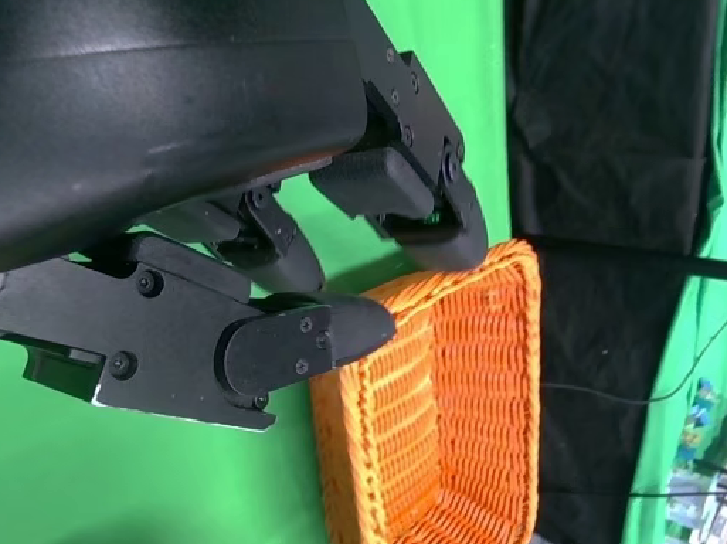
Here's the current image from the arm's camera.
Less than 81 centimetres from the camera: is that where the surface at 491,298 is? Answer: Yes
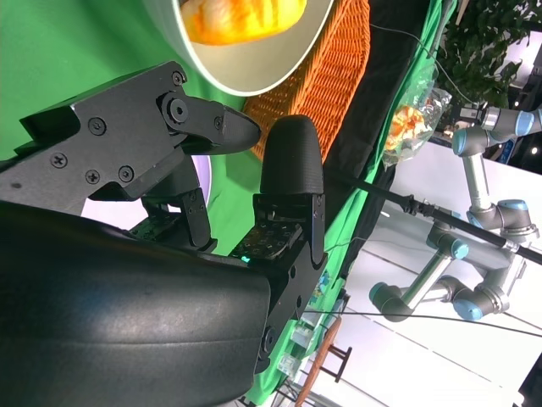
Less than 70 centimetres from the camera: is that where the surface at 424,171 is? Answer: No
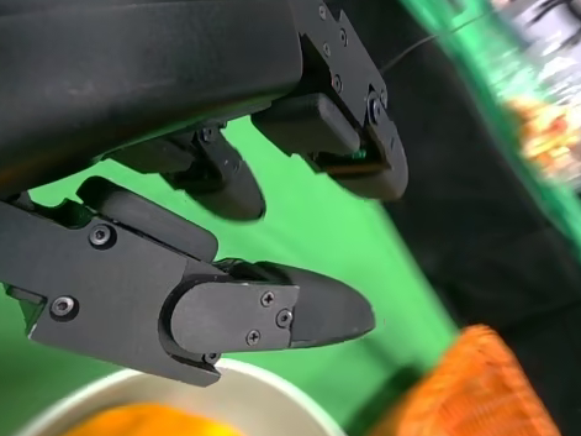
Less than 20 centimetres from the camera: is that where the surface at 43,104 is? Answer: Yes
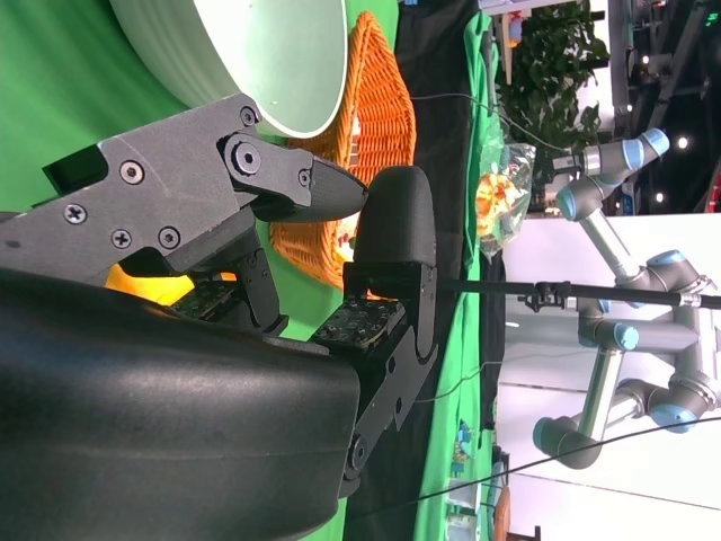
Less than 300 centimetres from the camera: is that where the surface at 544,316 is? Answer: Yes
